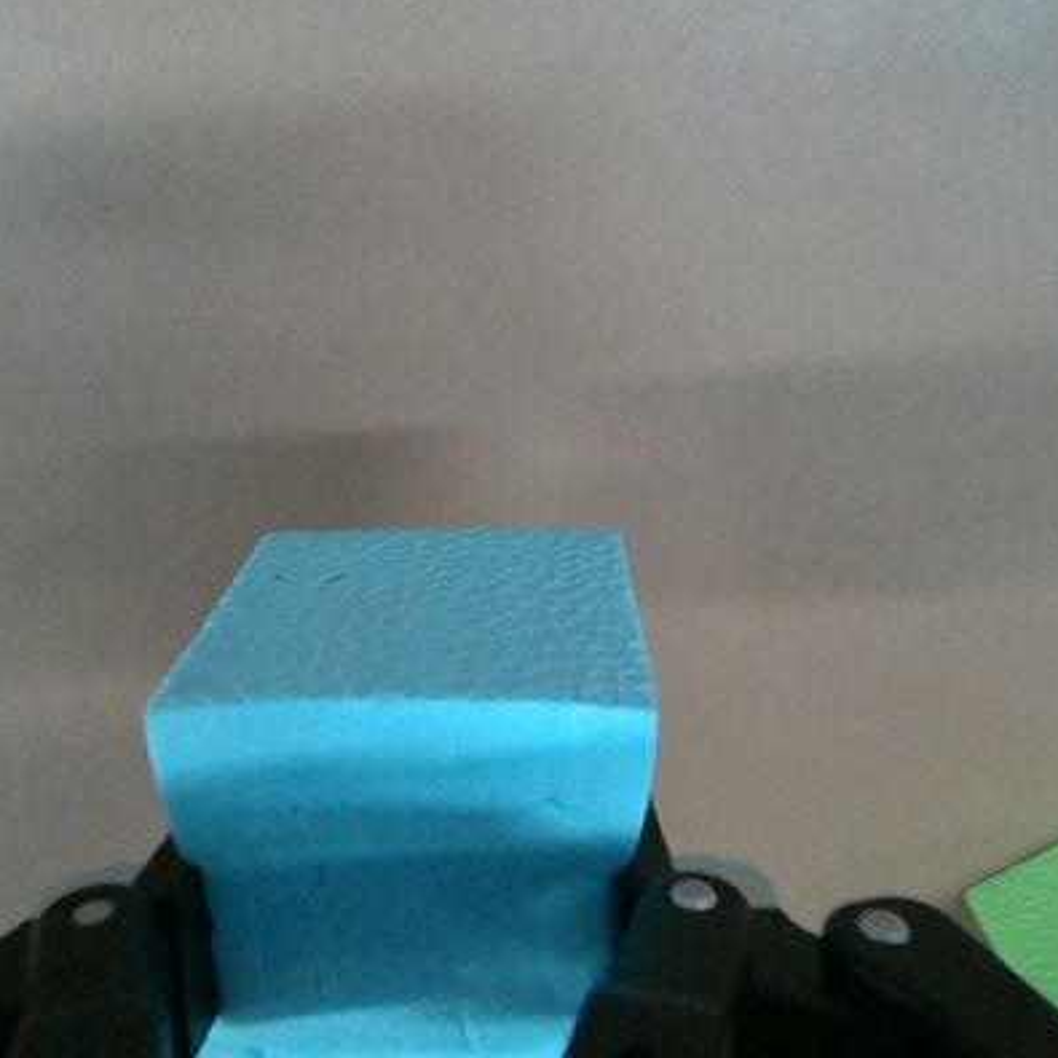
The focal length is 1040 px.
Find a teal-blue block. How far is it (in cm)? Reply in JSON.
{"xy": [403, 724], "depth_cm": 11.3}
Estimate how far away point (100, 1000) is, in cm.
9.2
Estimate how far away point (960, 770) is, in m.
0.298
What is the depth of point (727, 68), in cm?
23.4
